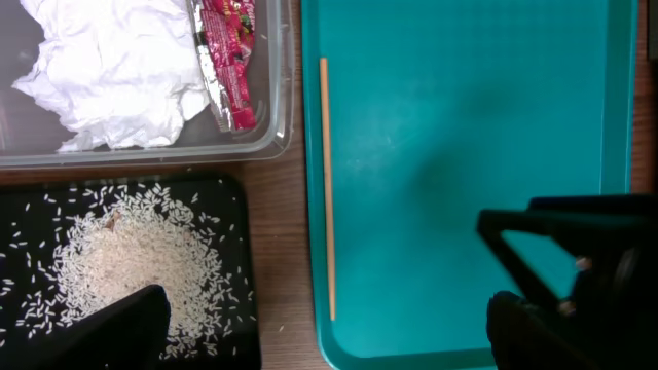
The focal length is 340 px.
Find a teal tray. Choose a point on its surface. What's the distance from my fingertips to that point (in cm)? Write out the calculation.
Where the fingertips would meet: pixel (326, 304), depth ≈ 9.5 cm
Teal tray: pixel (480, 85), depth ≈ 31.0 cm
Forward = object depth - fingertip depth = 31.0 - 9.5 = 21.5 cm
Right of the fingertips ≈ 14.1 cm
Down from the fingertips ≈ -12.7 cm
Distance = √(forward² + right² + down²) = √(21.5² + 14.1² + (-12.7)²) = 28.7 cm
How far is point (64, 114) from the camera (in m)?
0.27
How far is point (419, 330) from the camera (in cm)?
32.5
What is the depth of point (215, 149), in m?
0.28
